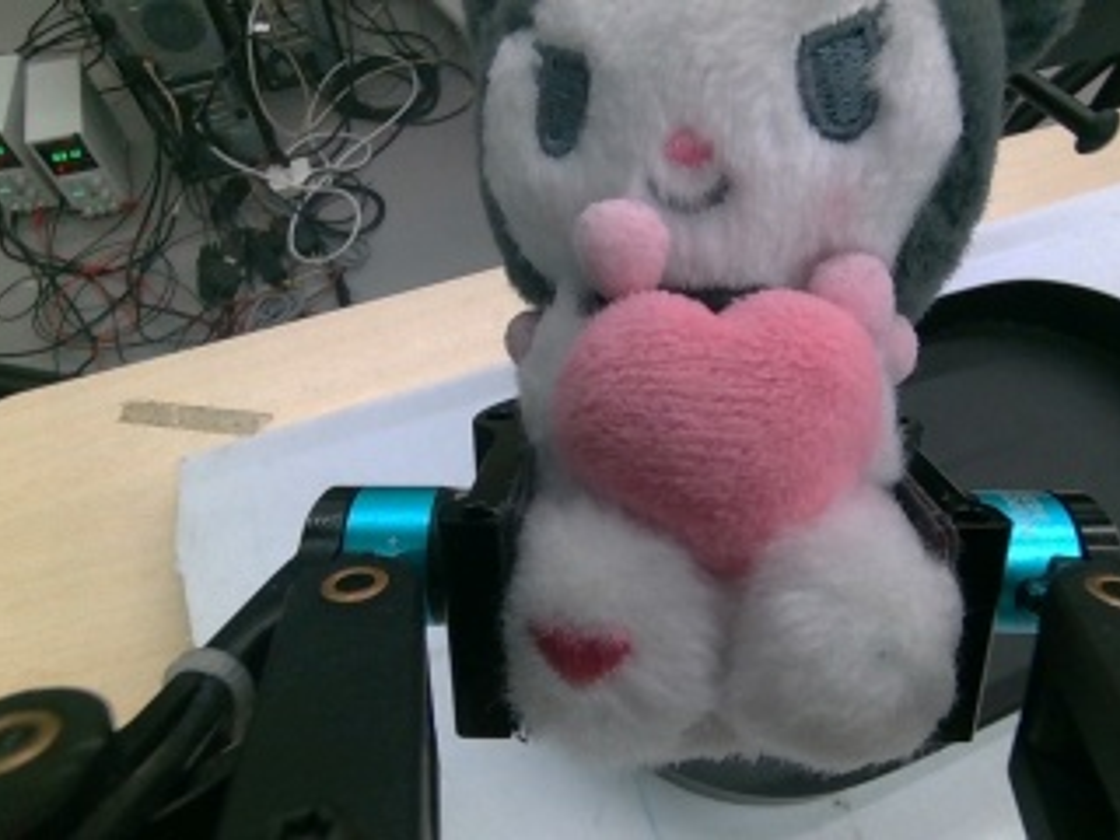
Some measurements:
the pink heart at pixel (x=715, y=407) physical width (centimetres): 2.2
